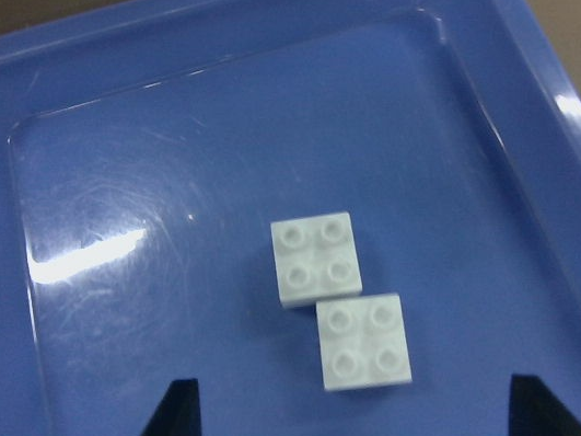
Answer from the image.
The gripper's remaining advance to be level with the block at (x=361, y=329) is 3.2 centimeters.
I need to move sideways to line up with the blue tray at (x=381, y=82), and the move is 2.1 centimeters right.
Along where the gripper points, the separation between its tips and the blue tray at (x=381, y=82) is 10.1 centimeters.
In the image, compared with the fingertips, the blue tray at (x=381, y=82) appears higher.
